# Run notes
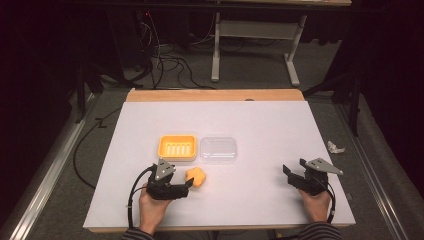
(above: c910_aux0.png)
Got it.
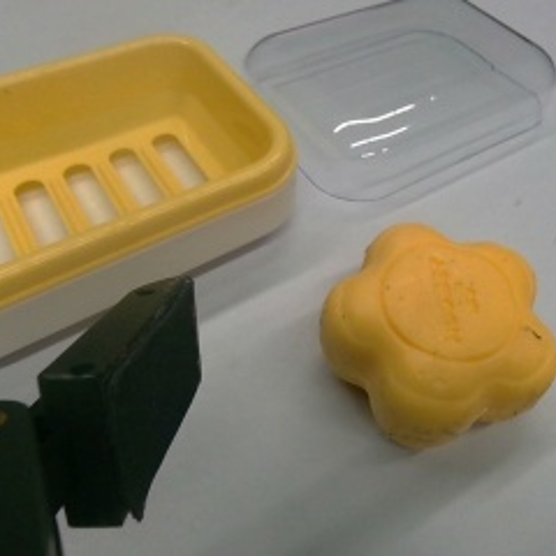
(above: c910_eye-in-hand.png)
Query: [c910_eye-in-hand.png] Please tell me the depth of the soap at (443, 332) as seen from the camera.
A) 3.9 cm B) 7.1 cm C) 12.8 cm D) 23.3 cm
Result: C
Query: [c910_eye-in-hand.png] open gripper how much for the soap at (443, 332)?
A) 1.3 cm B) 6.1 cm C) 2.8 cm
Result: B
